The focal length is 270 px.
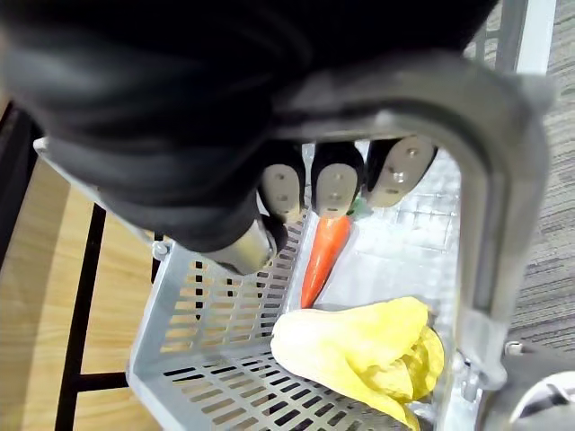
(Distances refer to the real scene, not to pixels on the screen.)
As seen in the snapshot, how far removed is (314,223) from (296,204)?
293 millimetres

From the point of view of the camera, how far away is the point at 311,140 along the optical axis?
69 millimetres

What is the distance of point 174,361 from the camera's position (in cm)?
26.7

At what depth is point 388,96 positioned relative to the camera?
5.4 cm

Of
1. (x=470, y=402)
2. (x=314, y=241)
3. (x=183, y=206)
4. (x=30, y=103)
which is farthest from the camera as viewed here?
(x=314, y=241)

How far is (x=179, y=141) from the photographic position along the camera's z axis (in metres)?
0.053

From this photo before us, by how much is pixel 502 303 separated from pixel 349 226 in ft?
0.952

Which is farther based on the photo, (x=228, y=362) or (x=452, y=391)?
(x=228, y=362)

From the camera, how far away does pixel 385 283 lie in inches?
12.97

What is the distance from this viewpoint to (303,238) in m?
0.394

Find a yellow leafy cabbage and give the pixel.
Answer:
(358, 351)

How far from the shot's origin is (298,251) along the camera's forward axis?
394 millimetres

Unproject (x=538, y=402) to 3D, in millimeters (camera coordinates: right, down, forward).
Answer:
(110, 75, 112)

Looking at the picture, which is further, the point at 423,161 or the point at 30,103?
the point at 423,161

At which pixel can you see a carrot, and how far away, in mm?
[322,261], 359 mm

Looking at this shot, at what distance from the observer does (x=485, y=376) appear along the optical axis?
10.4cm

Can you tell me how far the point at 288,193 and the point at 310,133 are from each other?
0.033m

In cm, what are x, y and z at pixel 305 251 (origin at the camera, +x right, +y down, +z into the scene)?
(3.5, 3.7, 38.8)
